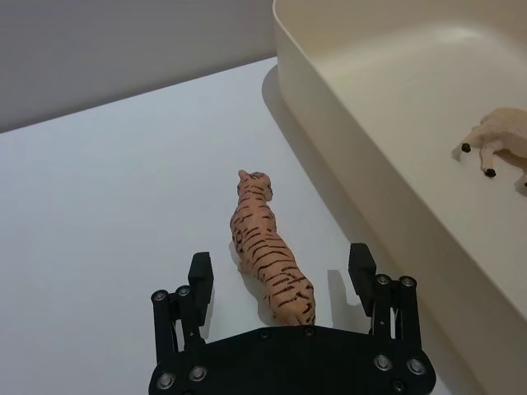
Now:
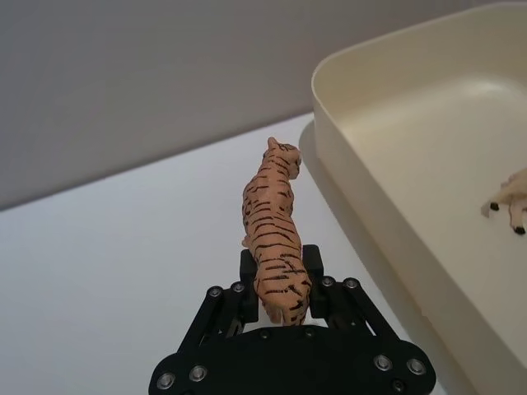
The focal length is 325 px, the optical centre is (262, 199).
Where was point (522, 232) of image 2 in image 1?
[493, 174]
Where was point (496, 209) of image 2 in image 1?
[468, 151]
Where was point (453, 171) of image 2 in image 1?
[425, 115]
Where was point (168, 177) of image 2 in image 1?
[110, 120]
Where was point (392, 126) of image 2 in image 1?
[361, 68]
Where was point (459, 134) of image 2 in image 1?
[431, 79]
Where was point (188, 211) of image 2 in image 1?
[131, 157]
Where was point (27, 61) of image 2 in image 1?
out of view
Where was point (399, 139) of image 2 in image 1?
[369, 82]
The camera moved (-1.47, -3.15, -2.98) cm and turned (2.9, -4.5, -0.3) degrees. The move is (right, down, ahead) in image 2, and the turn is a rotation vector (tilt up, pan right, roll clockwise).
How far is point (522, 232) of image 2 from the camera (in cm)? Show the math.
In image 1: (493, 174)
Lens distortion: small
With the camera's turn undone = (493, 174) rotated by (-2.9, 4.5, 0.3) degrees = (533, 191)
Parallax in y = 191 - 232 = -41 px
Pixels from centre = 191 - 199 = -8 px
Depth = (focal length * move down - pixels from centre * move ahead) / parallax = (325 * (-3.15) - (-8) * (-2.98)) / (-41) = (-1023.75 - 23.84) / (-41) = -1047.59 / (-41) = 25.6 cm
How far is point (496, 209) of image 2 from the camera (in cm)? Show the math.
In image 1: (468, 151)
Lens distortion: small
With the camera's turn undone = (468, 151) rotated by (-2.9, 4.5, 0.3) degrees = (504, 167)
Parallax in y = 167 - 209 = -42 px
Pixels from centre = 167 - 199 = -32 px
Depth = (focal length * move down - pixels from centre * move ahead) / parallax = (325 * (-3.15) - (-32) * (-2.98)) / (-42) = (-1023.75 - 95.36) / (-42) = -1119.11 / (-42) = 26.6 cm
